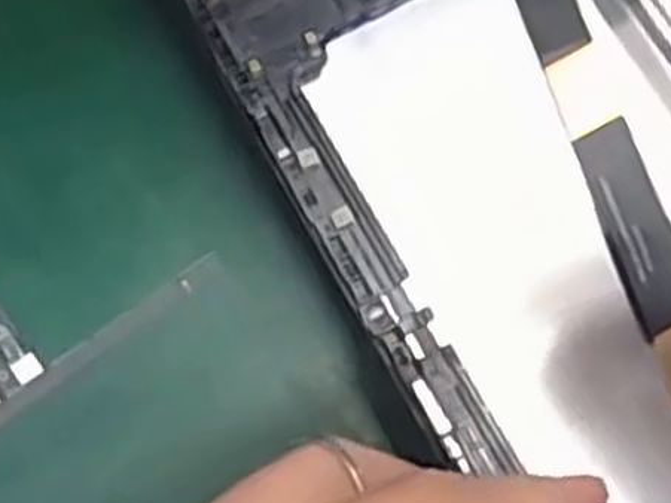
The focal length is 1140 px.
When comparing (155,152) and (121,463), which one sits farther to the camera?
(155,152)

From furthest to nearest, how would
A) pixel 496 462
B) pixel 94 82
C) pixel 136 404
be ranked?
pixel 94 82 > pixel 136 404 > pixel 496 462

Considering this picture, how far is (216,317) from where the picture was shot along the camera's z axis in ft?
0.90

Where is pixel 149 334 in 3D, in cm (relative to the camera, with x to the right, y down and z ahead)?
(-4.4, 2.0, 26.8)

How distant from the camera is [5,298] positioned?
10.72 inches

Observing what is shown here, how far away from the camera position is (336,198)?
9.98 inches

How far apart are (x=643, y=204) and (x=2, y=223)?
6.02 inches

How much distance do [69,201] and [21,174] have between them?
0.01 meters

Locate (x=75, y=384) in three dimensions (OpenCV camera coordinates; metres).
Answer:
(-0.060, 0.031, 0.262)

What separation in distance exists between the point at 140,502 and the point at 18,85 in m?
0.11

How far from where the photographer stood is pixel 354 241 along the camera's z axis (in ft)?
0.82

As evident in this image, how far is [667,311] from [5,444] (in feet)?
0.50

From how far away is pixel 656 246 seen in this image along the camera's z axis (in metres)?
0.25

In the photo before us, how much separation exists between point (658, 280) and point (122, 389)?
122 millimetres

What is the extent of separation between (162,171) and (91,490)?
8.0cm

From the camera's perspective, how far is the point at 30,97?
0.955ft

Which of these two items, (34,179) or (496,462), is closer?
(496,462)

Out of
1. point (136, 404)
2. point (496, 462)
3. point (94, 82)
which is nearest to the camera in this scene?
point (496, 462)

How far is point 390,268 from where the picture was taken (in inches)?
9.81

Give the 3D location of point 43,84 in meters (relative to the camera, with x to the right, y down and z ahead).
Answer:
(-0.075, -0.043, 0.292)

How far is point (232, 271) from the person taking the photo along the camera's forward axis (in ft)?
0.91

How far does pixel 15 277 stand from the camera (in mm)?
275
